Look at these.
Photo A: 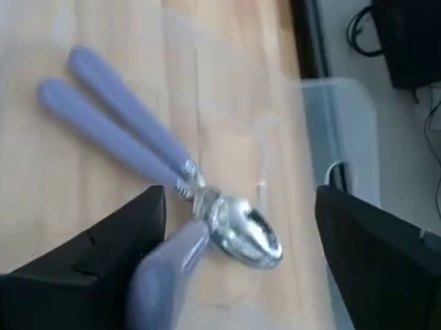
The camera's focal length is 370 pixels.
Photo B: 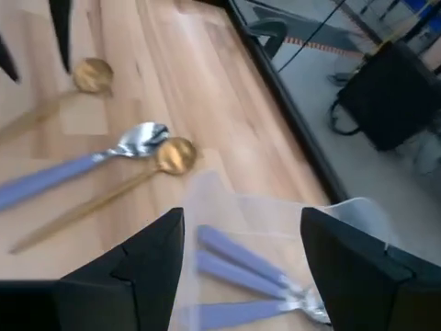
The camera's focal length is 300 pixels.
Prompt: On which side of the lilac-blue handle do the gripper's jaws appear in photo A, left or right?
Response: Right

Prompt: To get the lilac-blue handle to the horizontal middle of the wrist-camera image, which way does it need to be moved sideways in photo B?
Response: Right

